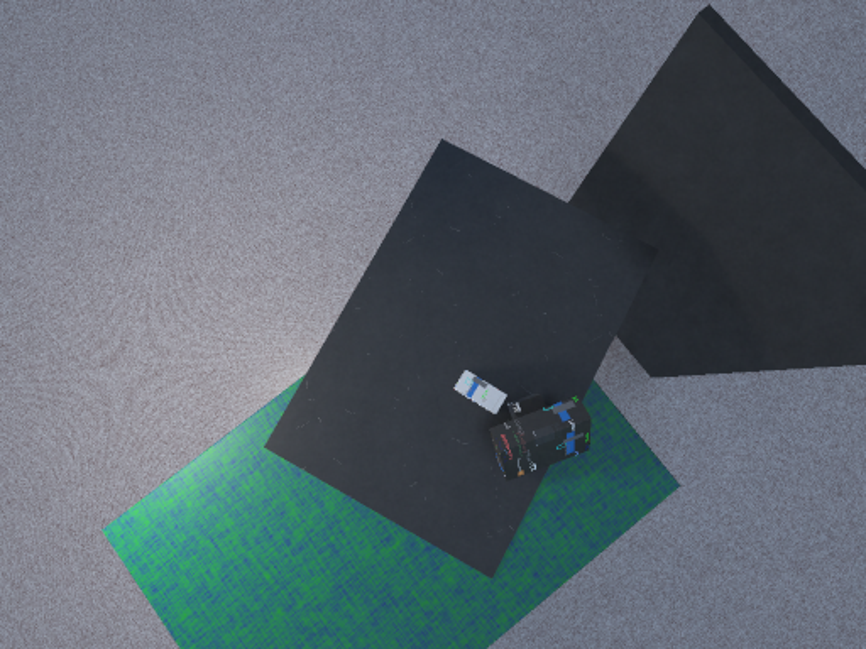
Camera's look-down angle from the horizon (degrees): 83
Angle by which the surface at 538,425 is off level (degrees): 34
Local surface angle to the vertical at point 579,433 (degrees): 35
